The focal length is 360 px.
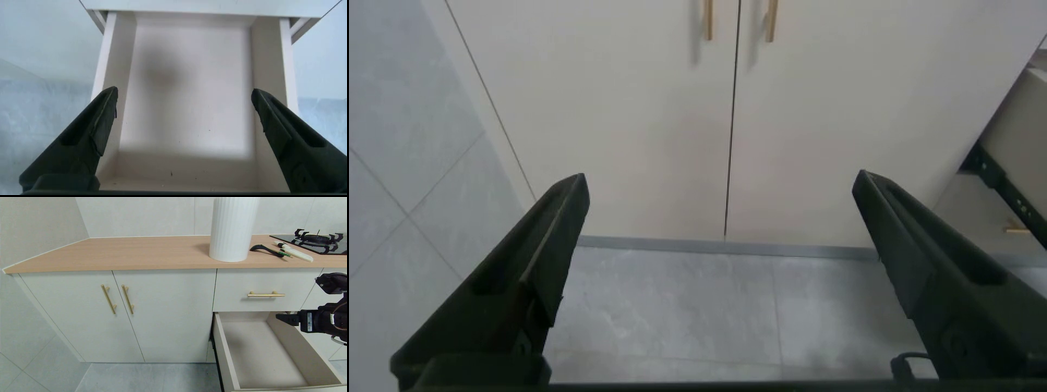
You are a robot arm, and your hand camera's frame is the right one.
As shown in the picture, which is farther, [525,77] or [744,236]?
[744,236]

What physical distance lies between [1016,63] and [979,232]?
37.3 centimetres

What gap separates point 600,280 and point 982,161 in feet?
2.596

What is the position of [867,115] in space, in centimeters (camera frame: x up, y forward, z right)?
(13.8, 56.0, 27.5)

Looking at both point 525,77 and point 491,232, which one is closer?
point 525,77

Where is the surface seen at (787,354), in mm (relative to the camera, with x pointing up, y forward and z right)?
(-310, 715, 188)

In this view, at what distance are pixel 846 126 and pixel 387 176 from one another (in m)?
0.659

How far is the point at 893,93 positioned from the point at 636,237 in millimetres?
566

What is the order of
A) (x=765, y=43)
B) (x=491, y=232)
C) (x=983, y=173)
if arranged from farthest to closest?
1. (x=491, y=232)
2. (x=983, y=173)
3. (x=765, y=43)

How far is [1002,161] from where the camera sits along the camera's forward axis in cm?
52.7

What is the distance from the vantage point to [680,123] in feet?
1.939

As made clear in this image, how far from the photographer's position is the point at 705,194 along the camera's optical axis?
2.289ft

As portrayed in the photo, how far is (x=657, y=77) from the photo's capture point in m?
0.536

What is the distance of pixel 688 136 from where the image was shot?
0.607 metres

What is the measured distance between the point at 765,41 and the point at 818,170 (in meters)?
0.257

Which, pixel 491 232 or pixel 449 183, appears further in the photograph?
pixel 491 232

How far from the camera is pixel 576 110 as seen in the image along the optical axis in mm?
584

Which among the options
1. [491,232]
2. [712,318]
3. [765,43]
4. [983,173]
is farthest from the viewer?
[712,318]

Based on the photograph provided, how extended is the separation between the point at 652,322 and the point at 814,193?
0.436 meters

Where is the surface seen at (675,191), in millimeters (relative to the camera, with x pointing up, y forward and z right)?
(21, 697, -38)

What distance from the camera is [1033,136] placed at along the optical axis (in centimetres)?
47.8

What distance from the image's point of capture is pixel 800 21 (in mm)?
470

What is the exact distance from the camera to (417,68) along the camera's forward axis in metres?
0.481
